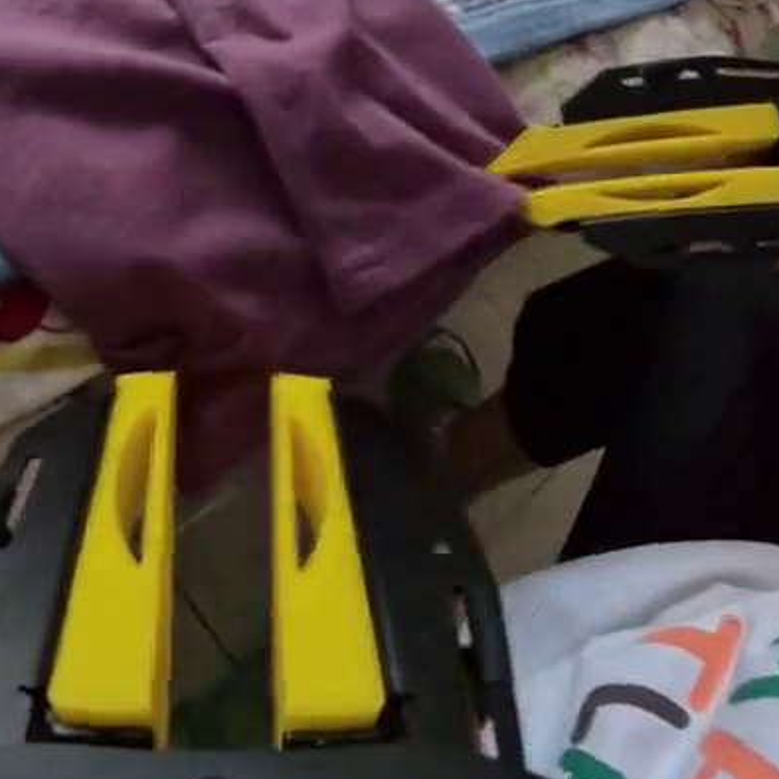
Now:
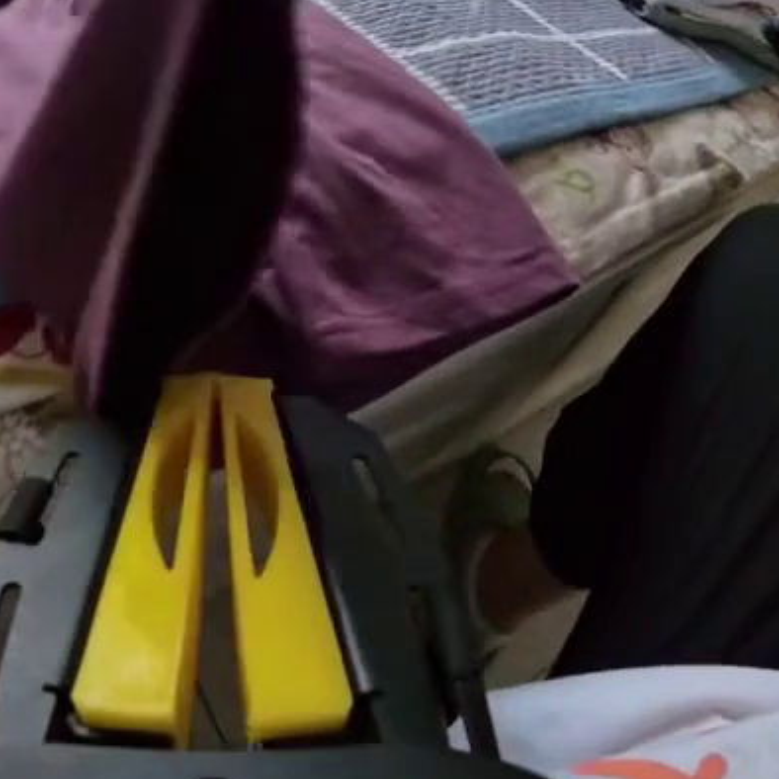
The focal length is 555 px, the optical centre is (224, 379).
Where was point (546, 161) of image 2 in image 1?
[537, 70]
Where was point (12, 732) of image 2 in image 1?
on the gripper
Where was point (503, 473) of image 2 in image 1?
[442, 350]
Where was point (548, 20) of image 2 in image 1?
out of view
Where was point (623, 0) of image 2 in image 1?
out of view
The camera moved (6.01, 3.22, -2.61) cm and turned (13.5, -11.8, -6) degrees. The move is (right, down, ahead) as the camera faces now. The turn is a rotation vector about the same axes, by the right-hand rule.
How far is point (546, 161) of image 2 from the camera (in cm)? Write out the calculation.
In image 1: (537, 70)
Lens distortion: too large to triangulate
Estimated depth ≈ 27.4 cm
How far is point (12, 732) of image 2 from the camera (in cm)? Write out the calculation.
In image 1: it moves with the camera, so can't triangulate
Estimated depth ≈ 5.7 cm
